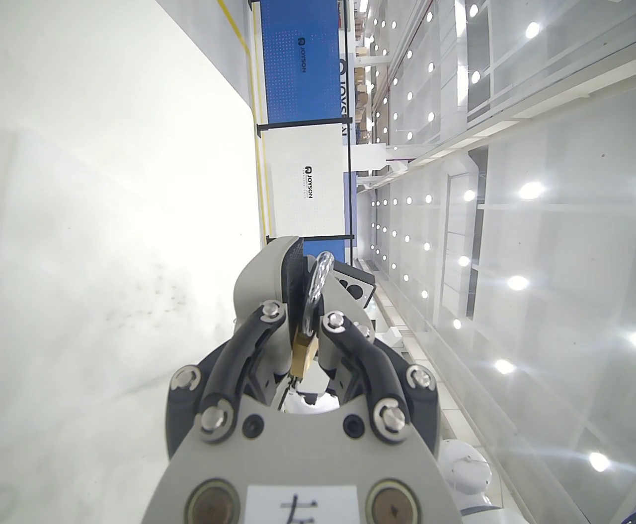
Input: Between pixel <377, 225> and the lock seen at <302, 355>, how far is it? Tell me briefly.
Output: The distance of the lock seen at <302, 355> from pixel <377, 225> is about 748.0 centimeters.
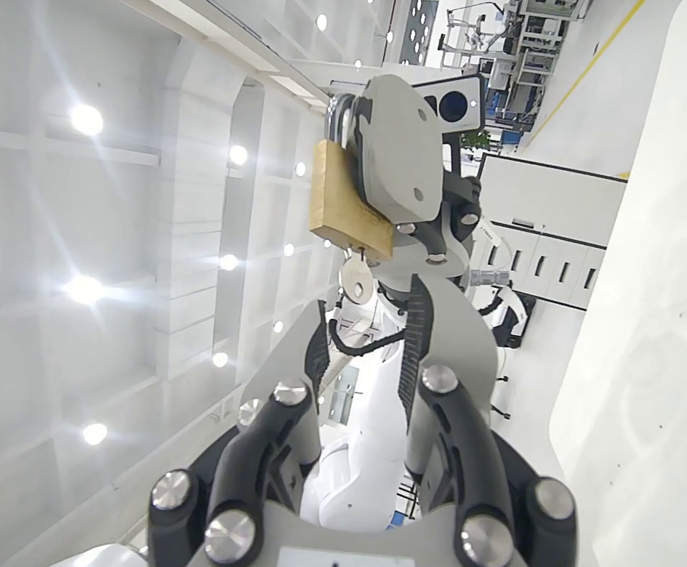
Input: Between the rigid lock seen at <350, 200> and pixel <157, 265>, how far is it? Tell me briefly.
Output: The distance of pixel <157, 265> from the rigid lock seen at <350, 200> is about 402.3 centimeters.
